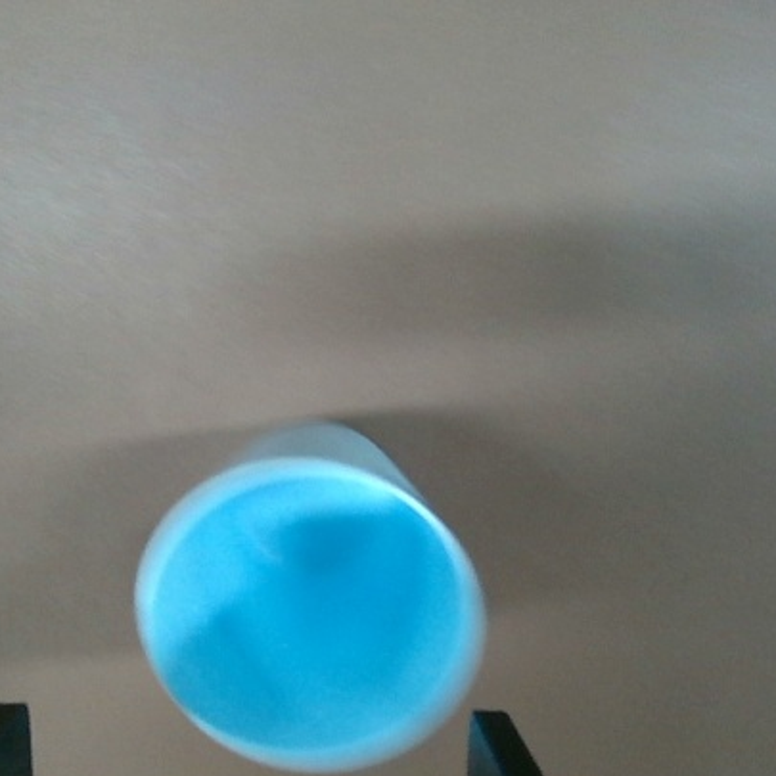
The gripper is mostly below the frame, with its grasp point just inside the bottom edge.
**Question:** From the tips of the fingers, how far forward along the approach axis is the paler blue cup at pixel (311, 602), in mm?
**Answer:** Around 78 millimetres.

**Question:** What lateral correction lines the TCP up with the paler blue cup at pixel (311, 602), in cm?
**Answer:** 1.5 centimetres right.

